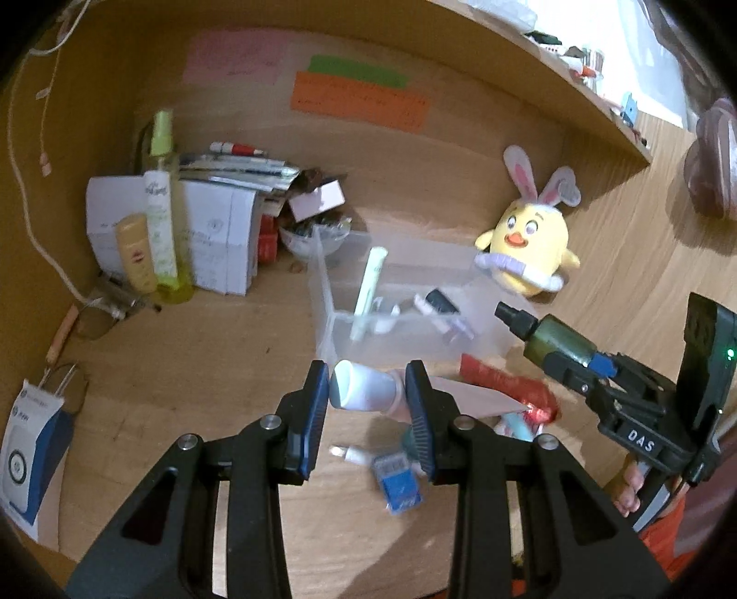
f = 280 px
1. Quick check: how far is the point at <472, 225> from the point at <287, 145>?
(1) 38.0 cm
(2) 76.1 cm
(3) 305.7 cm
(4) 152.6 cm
1
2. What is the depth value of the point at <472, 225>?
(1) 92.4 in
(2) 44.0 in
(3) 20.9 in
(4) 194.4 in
3
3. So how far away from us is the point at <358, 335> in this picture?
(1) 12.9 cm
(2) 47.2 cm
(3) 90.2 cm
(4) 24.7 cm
4
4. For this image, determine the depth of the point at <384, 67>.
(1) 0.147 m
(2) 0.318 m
2
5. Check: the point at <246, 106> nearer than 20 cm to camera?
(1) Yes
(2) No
2
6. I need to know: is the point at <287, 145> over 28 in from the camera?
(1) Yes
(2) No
2
